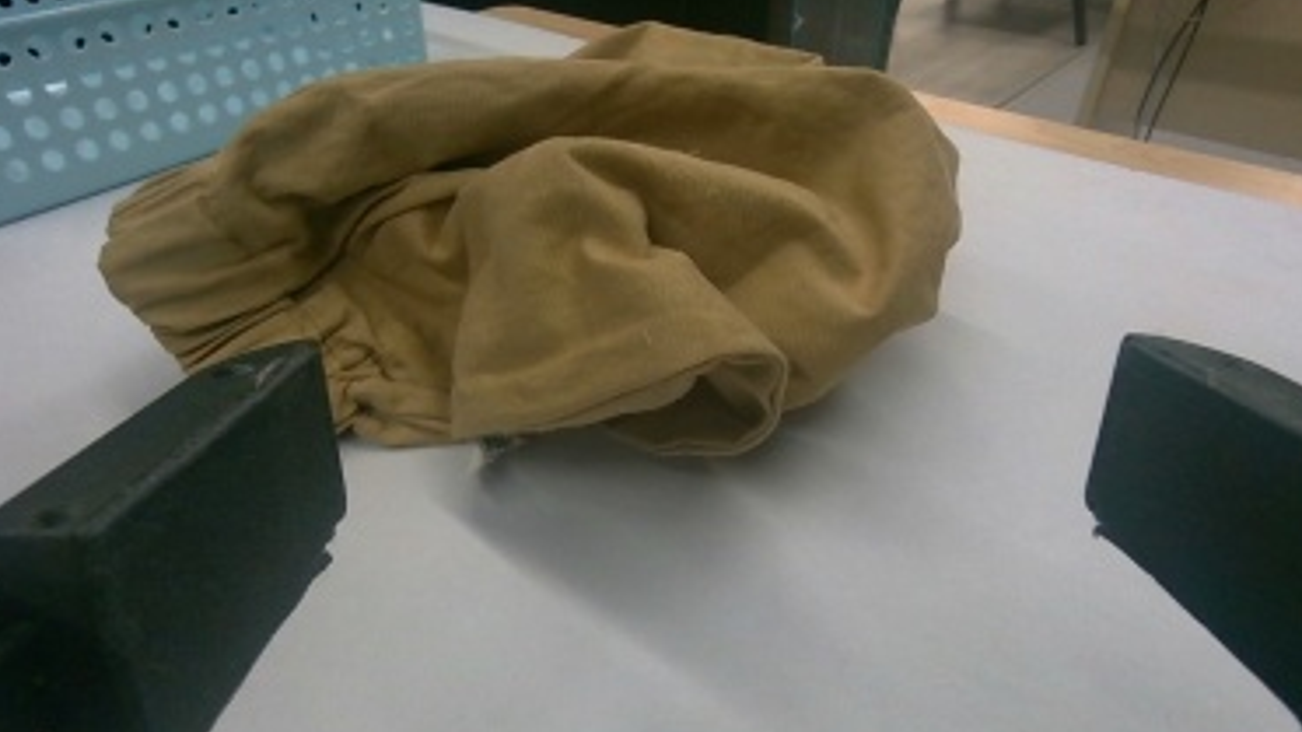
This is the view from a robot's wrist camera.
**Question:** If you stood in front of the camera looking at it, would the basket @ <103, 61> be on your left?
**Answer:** no

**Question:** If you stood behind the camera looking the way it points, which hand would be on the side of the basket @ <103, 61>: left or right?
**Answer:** left

